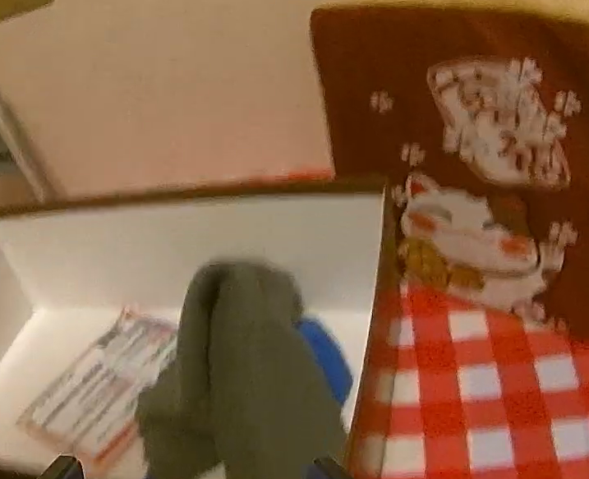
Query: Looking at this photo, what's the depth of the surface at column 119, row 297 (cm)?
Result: 50.4
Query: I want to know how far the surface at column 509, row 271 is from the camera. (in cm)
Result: 41.1
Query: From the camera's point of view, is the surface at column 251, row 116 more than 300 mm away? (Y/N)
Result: Y
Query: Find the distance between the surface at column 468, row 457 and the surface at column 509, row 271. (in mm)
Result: 133
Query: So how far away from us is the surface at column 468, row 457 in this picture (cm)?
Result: 34.5
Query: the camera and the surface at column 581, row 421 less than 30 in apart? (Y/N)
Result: Y
